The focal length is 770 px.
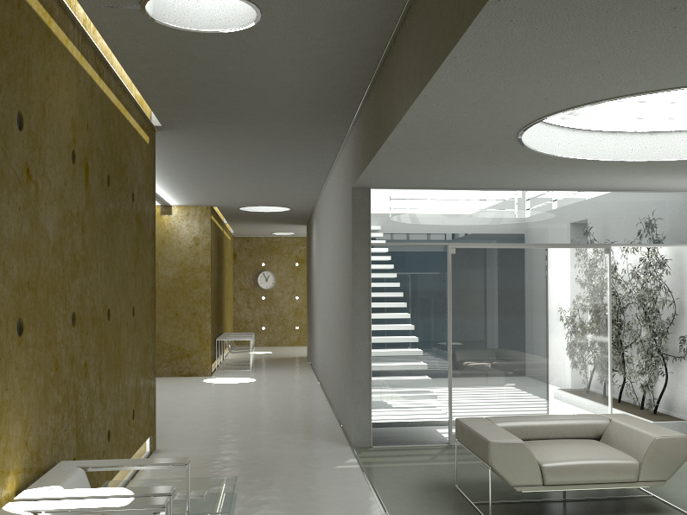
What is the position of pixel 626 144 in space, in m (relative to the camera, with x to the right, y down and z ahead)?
(2.36, -0.94, 6.34)

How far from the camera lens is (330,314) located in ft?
36.3

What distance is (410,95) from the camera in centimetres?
453

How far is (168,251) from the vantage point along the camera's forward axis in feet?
48.7

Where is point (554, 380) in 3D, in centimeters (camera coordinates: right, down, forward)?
(225, 131, 807)

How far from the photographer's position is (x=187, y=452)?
25.4 ft

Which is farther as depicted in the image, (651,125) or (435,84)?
(651,125)

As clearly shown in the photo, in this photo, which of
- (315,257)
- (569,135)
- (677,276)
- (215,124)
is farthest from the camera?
(315,257)

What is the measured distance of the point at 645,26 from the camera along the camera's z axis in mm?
3153

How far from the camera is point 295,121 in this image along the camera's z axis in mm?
7642

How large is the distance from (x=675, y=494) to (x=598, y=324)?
8.28 ft

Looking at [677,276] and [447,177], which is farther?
[677,276]

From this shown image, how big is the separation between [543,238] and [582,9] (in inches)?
212

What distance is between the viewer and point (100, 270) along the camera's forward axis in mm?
5506

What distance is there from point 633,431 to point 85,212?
13.9 ft

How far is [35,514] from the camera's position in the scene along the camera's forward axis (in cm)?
336

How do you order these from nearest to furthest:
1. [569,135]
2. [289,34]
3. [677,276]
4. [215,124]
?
1. [289,34]
2. [569,135]
3. [215,124]
4. [677,276]

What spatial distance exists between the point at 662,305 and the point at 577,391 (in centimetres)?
148

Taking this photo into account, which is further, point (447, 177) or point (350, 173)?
point (350, 173)

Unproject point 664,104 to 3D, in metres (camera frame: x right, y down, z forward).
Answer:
(2.35, -1.12, 5.57)

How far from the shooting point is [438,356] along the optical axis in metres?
8.01

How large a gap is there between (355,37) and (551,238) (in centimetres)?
393

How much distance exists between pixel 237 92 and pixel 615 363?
6039 millimetres
